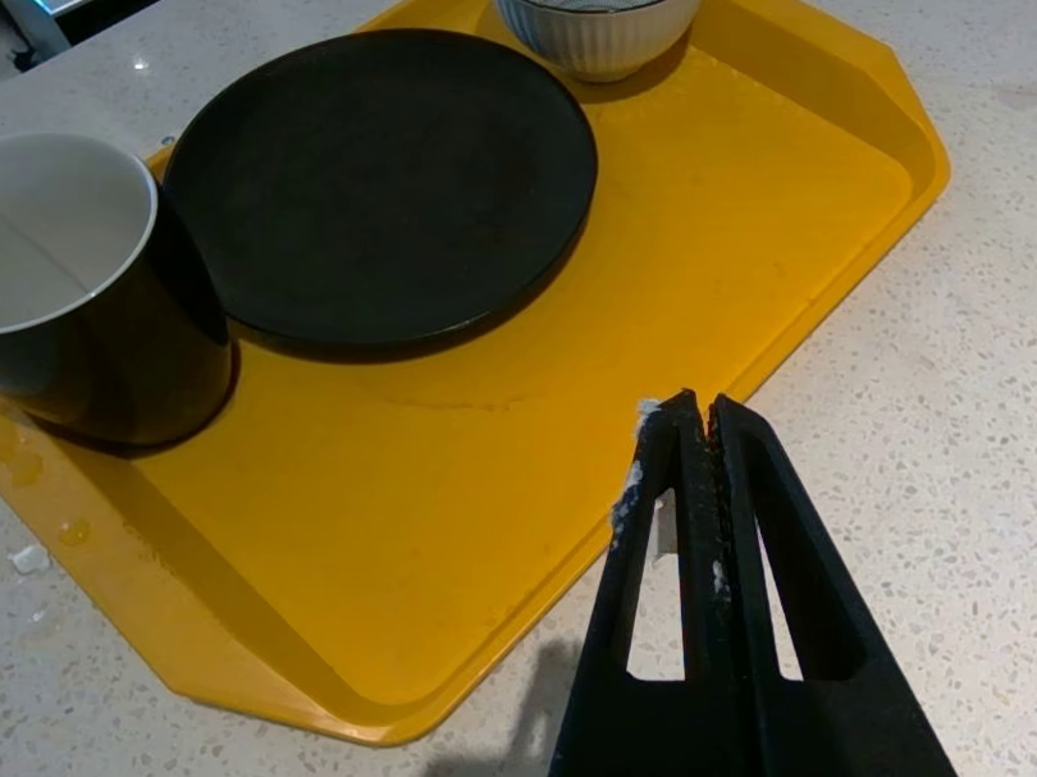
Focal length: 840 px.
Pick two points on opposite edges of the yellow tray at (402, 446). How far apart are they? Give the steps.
True size ~ 40.4 cm
Opposite edges: (96, 604), (949, 166)
Size in pixels = sqrt((949 - 96)**2 + (604 - 166)**2) = 959 px
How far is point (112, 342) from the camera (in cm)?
27.2
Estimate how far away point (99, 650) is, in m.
0.299
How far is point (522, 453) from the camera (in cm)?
33.7
